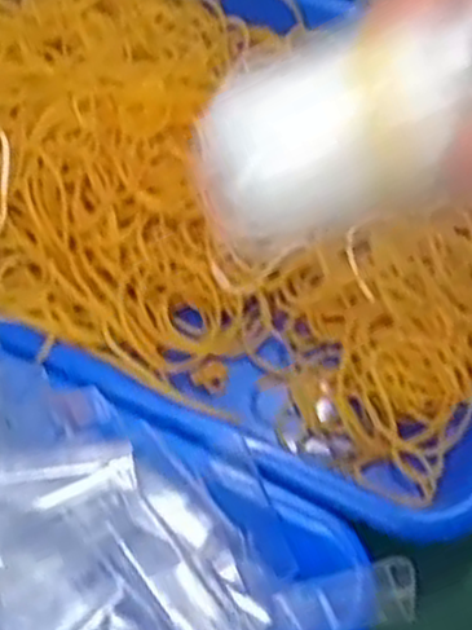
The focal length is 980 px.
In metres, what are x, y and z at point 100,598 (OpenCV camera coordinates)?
(-0.044, 0.092, 0.315)

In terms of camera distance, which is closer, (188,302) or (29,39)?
(188,302)

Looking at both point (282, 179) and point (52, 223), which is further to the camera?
point (52, 223)

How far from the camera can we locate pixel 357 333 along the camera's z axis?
0.388 meters

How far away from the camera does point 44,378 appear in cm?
36.6

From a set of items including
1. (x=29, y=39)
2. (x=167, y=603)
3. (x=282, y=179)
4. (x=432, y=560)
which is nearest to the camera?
(x=282, y=179)

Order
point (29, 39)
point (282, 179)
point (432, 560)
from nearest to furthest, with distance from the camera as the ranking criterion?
point (282, 179) < point (432, 560) < point (29, 39)

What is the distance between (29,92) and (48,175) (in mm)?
56

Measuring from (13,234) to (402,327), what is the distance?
16.2 cm

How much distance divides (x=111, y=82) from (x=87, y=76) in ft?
0.047

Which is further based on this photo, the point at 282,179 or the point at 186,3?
the point at 186,3

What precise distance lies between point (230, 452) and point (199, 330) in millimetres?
66

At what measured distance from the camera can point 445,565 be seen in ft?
1.231

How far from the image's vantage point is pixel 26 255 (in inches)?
15.91

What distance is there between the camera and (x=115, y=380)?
0.367 meters

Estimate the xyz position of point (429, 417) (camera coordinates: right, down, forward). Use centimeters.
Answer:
(7.4, 3.9, 38.4)

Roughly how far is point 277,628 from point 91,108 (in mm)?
225

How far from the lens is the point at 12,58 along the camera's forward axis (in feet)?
1.515

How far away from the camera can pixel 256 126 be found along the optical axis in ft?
0.714

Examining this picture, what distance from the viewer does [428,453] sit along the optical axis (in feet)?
1.269

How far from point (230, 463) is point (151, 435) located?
0.030 meters

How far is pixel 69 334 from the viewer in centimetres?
37.6

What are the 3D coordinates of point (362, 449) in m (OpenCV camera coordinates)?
(0.048, 0.052, 0.382)
